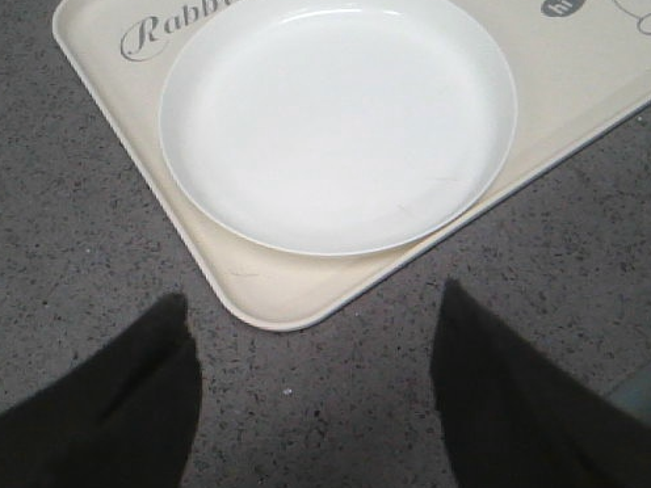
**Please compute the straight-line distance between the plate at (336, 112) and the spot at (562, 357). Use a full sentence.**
Going straight from the plate at (336, 112) to the spot at (562, 357) covers 0.166 m.

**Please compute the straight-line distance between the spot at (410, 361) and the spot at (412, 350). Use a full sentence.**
Going straight from the spot at (410, 361) to the spot at (412, 350) covers 0.005 m.

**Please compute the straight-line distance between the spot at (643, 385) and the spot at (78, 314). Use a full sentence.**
Going straight from the spot at (643, 385) to the spot at (78, 314) covers 0.251 m.

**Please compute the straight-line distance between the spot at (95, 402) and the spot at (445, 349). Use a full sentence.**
Going straight from the spot at (95, 402) to the spot at (445, 349) covers 0.063 m.

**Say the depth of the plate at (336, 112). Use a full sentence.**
The distance between the lens and the plate at (336, 112) is 0.347 m.

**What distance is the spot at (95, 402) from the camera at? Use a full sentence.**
From where the picture was taken, the spot at (95, 402) is about 0.081 m away.

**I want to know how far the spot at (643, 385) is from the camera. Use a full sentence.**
The z-distance from the camera to the spot at (643, 385) is 0.276 m.

